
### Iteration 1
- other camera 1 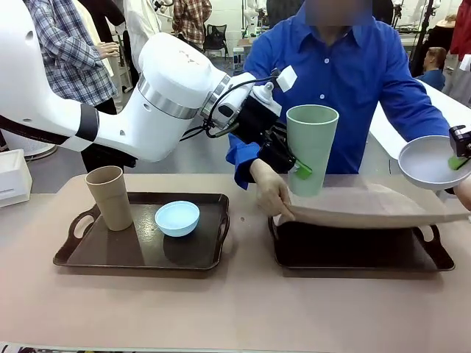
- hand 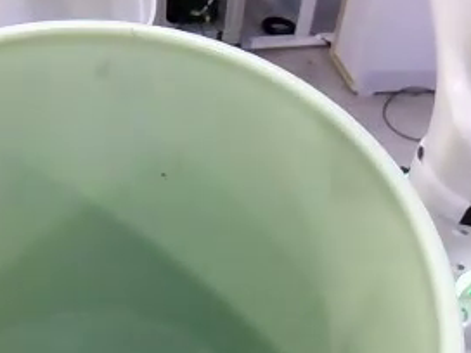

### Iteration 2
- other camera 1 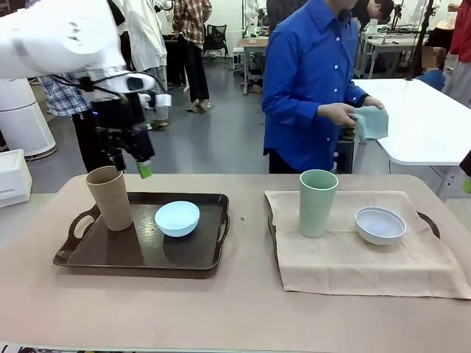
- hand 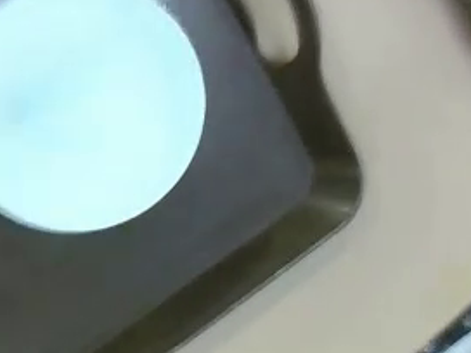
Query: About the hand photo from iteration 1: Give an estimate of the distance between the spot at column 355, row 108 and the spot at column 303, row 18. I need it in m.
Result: 0.42
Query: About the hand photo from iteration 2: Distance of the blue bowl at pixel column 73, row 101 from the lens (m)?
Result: 0.27

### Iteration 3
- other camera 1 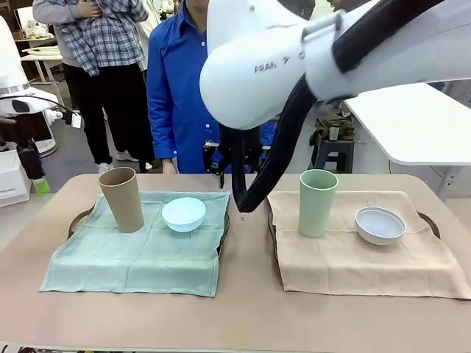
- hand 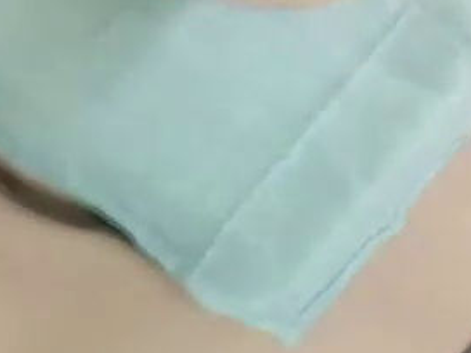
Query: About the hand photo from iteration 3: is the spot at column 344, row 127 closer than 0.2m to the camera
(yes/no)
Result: no
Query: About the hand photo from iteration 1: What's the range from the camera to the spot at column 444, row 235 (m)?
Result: 0.60
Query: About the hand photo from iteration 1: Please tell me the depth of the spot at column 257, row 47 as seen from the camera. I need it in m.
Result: 2.34
